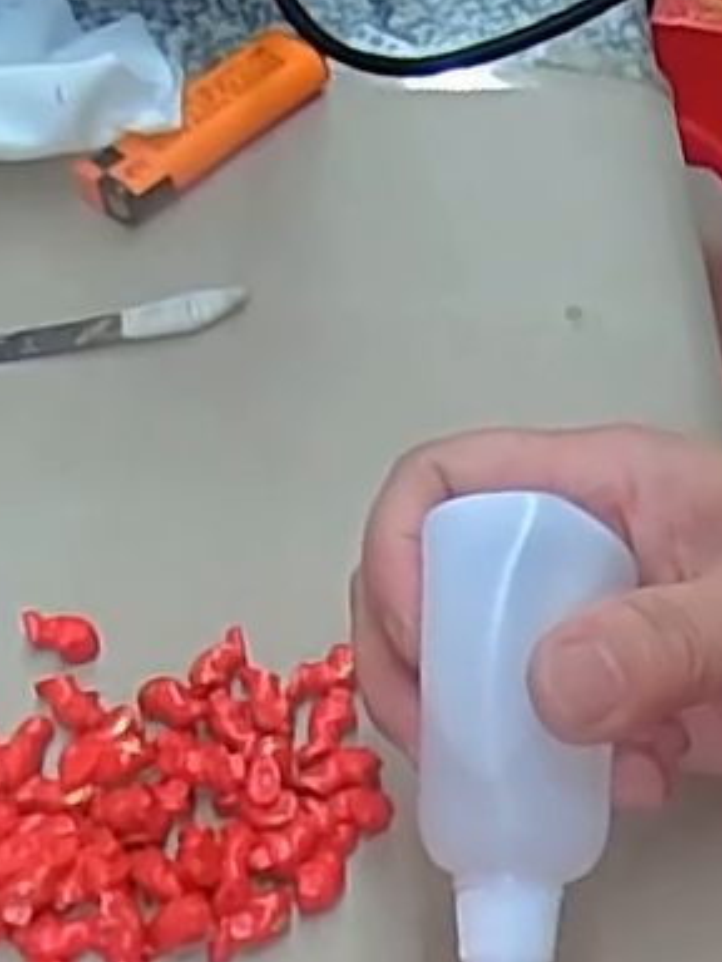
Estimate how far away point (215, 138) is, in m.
0.402
